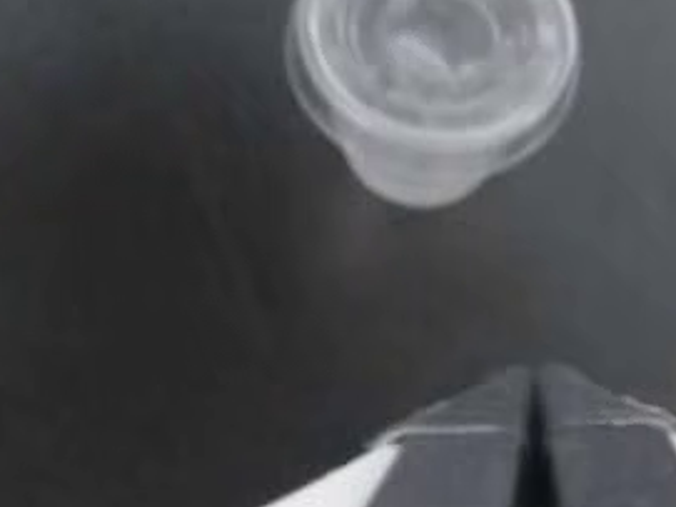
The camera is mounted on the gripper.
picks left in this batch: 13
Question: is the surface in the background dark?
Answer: yes, it's dark

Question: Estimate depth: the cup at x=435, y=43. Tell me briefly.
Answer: Approximately 253 millimetres.

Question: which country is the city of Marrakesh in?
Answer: Morocco

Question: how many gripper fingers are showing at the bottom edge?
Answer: two

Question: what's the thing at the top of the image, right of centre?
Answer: a clear plastic cup with a lid

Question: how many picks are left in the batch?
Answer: There are 13 picks left in the batch.

